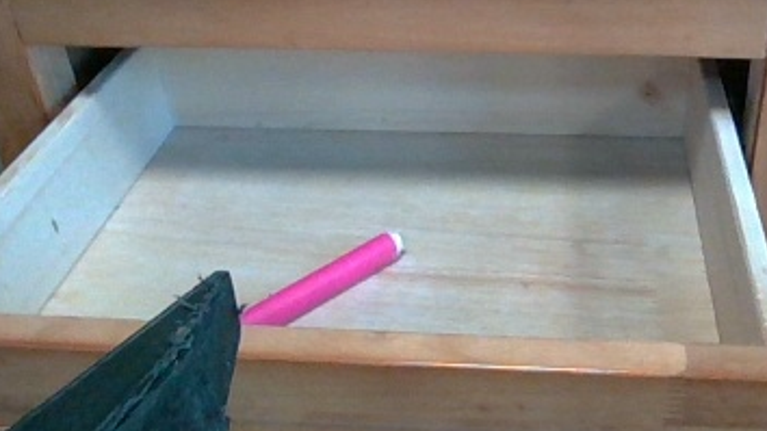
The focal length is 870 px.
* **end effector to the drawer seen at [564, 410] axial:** 0.100 m
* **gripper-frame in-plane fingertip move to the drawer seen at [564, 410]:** right by 0.009 m; down by 0.138 m
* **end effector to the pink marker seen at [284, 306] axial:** 0.228 m
